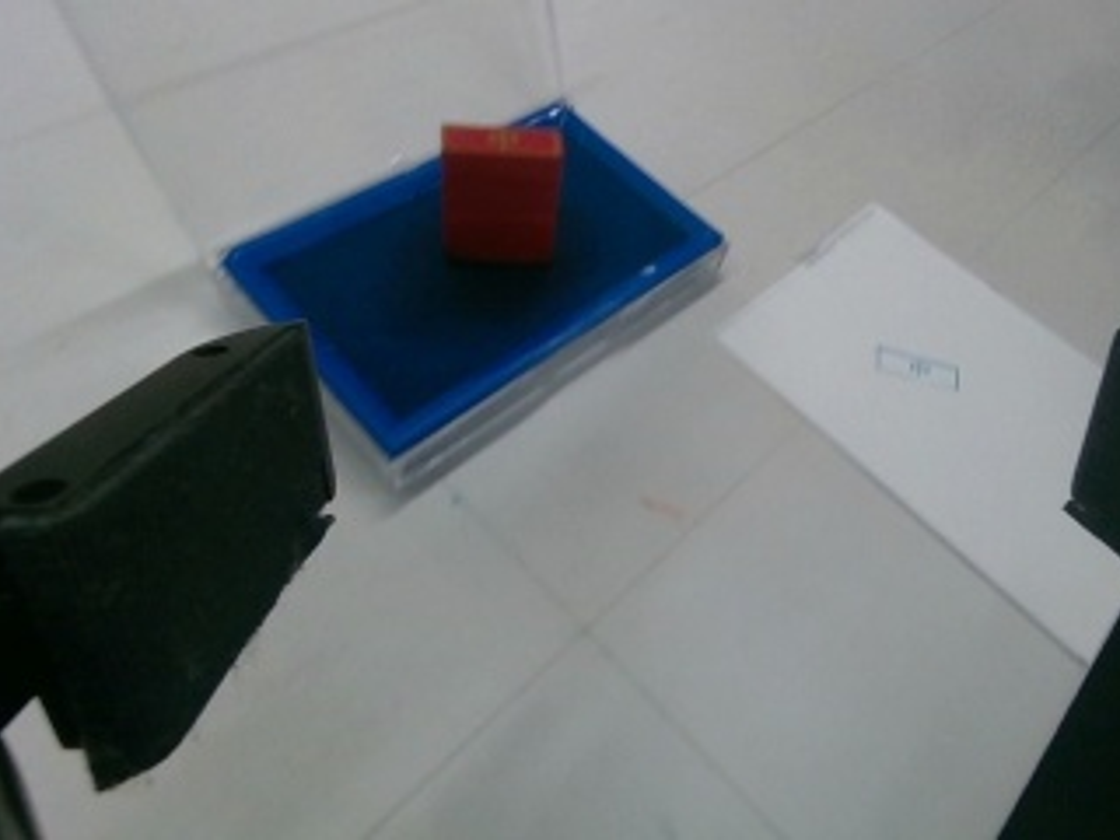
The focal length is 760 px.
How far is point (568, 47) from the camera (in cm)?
32.5
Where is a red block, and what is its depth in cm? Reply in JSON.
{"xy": [502, 194], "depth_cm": 21.2}
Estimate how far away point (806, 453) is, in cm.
23.6
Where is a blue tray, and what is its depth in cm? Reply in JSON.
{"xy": [344, 299], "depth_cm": 21.7}
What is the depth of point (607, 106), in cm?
30.9
